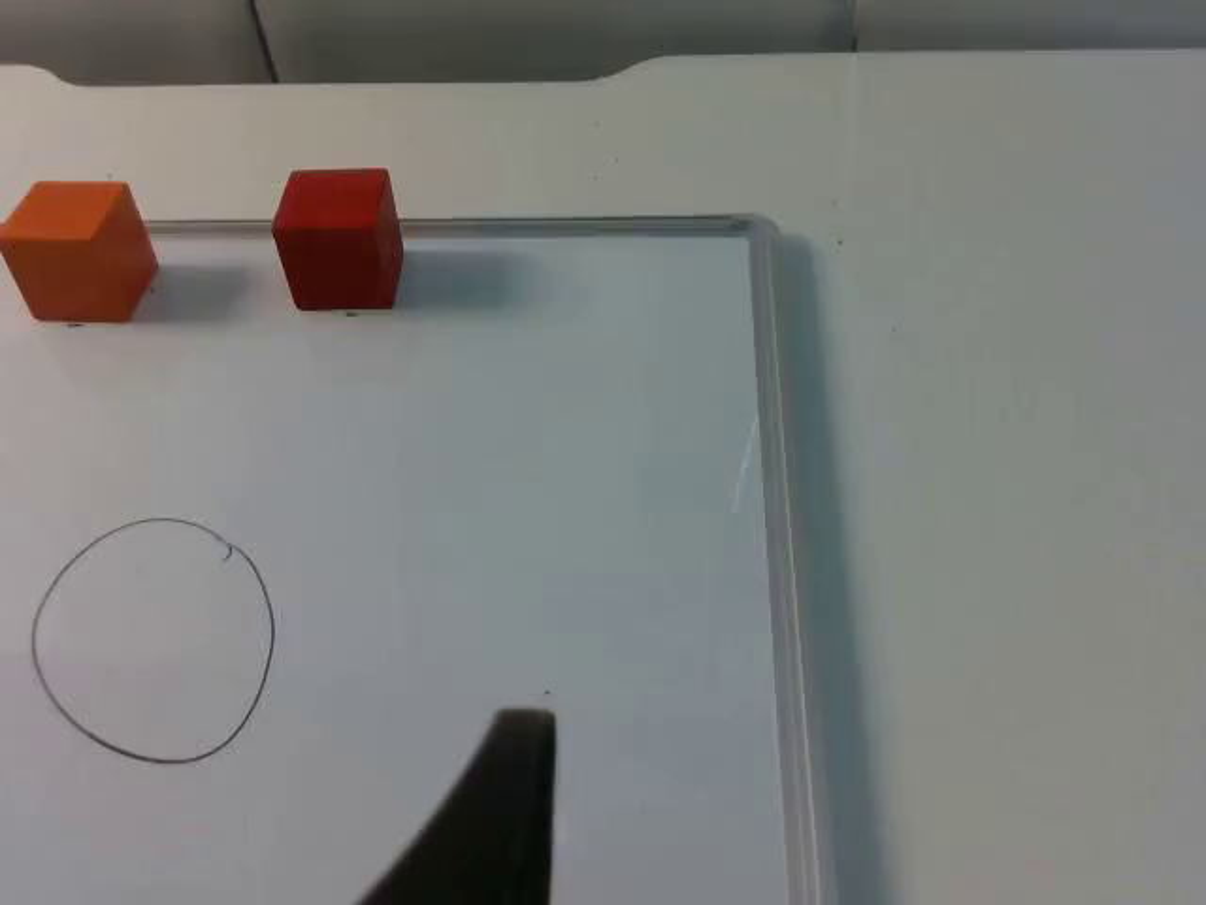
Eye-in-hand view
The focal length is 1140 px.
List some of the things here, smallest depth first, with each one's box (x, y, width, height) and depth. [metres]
- whiteboard: [0, 221, 812, 684], 0.466 m
- red cube: [271, 170, 132, 141], 0.538 m
- orange cube: [0, 183, 158, 139], 0.545 m

